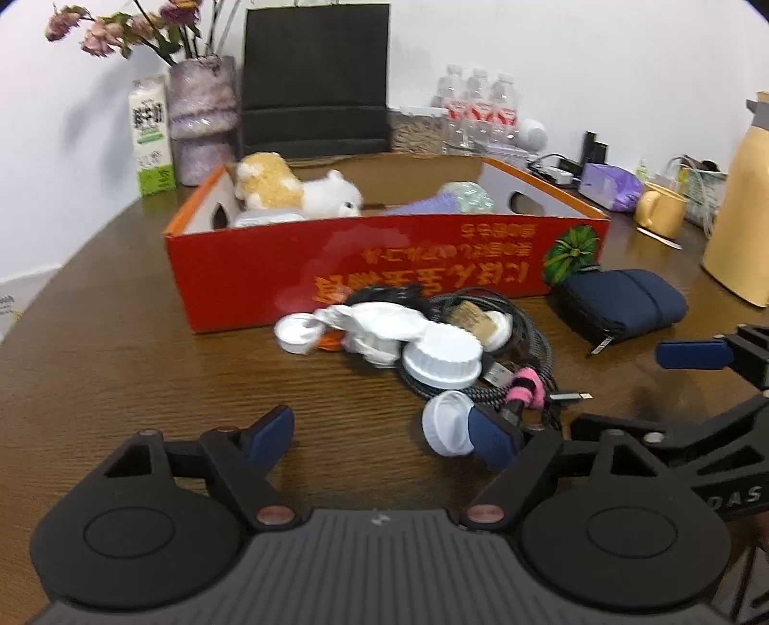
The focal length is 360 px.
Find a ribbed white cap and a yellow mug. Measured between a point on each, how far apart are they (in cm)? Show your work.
Ribbed white cap: pixel (442, 358), depth ~ 17.2 cm
Yellow mug: pixel (659, 217), depth ~ 46.3 cm
Difference in the image plane ~ 49.2 cm
Depth difference = 46.3 - 17.2 = 29.1 cm
Distance = sqrt(difference in the image plane**2 + depth difference**2) = sqrt(49.2**2 + 29.1**2) = 57.2 cm
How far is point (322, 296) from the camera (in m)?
0.226
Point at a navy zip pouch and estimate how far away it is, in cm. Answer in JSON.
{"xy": [625, 303], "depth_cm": 22.4}
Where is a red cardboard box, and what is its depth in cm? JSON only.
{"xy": [385, 269], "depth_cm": 22.4}
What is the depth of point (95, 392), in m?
0.172
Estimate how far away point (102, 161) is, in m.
0.556
